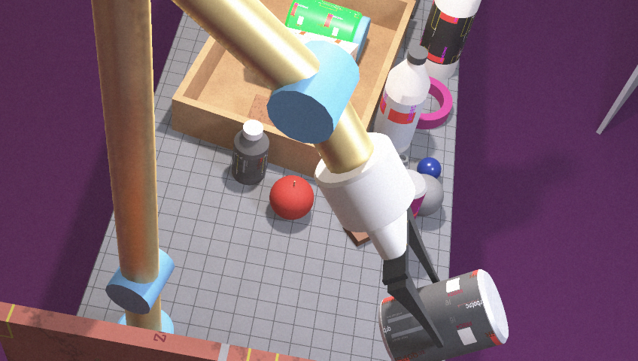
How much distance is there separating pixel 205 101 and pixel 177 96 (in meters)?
0.102

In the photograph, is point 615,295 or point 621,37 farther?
point 621,37

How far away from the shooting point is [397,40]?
144.8cm

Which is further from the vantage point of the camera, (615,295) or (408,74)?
(615,295)

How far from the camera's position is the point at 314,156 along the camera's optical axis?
51.12 inches

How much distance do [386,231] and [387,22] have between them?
90.3 cm

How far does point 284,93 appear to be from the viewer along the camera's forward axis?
25.96 inches

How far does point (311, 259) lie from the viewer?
124.9 centimetres

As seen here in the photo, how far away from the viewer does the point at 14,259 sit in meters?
2.022

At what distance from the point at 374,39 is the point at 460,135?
968mm

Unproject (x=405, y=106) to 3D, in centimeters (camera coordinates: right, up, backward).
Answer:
(13.5, 11.5, -129.7)

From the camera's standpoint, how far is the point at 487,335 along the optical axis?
0.780 metres

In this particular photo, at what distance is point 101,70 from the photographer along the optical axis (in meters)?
0.696

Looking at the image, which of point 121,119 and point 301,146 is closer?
point 121,119

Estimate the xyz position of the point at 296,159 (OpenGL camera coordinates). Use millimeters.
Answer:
(-35, 34, -1317)

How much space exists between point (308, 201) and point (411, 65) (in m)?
0.257

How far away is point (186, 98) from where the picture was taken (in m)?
1.305
